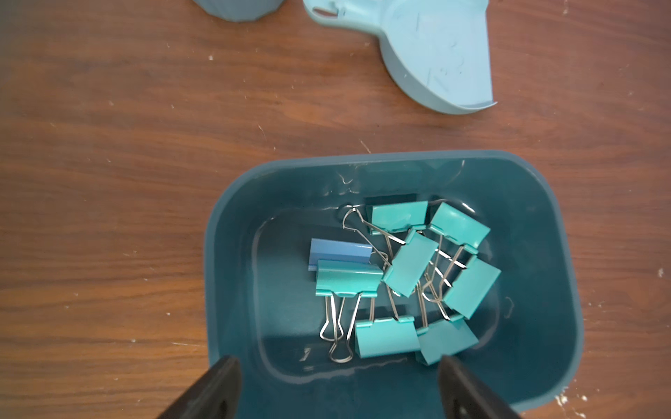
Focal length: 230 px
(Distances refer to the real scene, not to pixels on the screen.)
**Question:** What's the distance between the spot at <588, 330> and the spot at <321, 258>?
**Answer:** approximately 29.1 centimetres

**Question:** Distance of the spot at <320, 223> from camera < 10 centimetres? (yes/no)
**Answer:** no

**Question:** does the spot at <450, 32> sit further than 60 centimetres away from the lens
(yes/no)
**Answer:** no

**Question:** Which object lies further away from the lens, the spot at <421, 83> or the spot at <412, 350>?
**Answer:** the spot at <421, 83>

